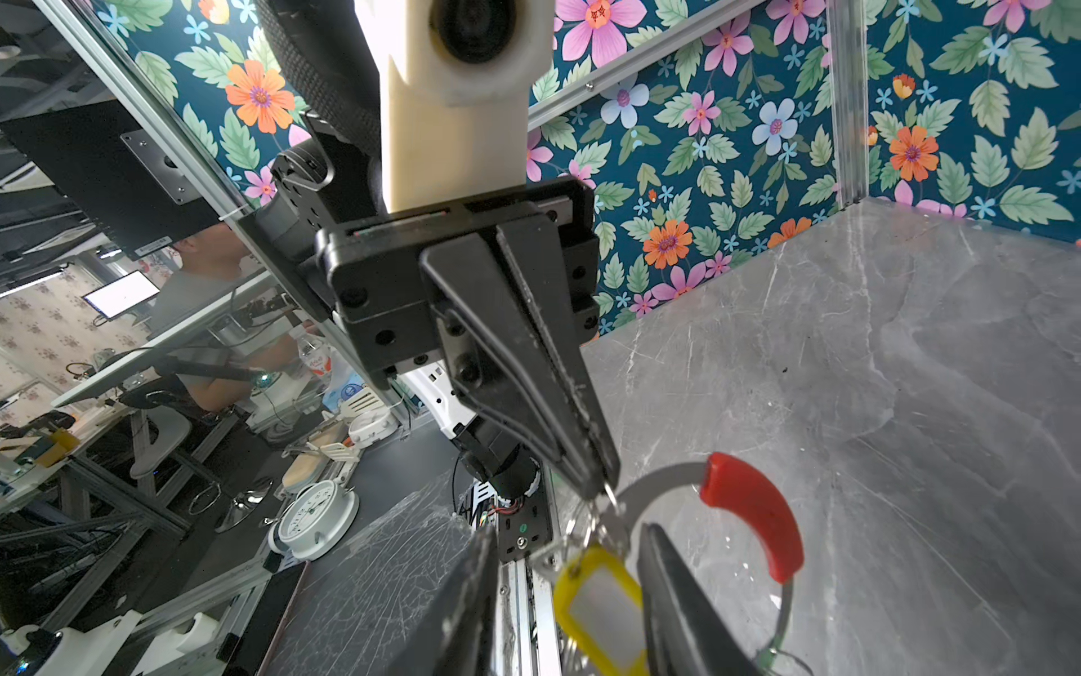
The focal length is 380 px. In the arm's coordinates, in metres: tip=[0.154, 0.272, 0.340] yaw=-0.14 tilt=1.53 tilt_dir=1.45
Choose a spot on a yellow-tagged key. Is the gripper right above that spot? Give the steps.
Yellow-tagged key: pixel (598, 592)
Spot straight below the gripper: (573, 559)
Offset right in the picture ≈ 0.005 m
Offset up in the picture ≈ -0.005 m
Picture right, in the arm's axes = (cos(yaw), sin(yaw)) = (cos(-0.14), sin(-0.14)) = (0.990, -0.140)
Picture up, in the arm's axes = (-sin(yaw), cos(yaw)) = (0.140, 0.990)
Move = offset right × picture right + offset up × picture up = 0.005 × (0.990, -0.140) + (-0.005) × (0.140, 0.990) = (0.004, -0.006) m
Goal = tip + move = (0.154, 0.272) + (0.004, -0.006) = (0.158, 0.266) m
Length of the move = √(0.004² + (-0.006)²) = 0.007 m
Lined up (within 0.02 m)? 0.007 < 0.02, so yes
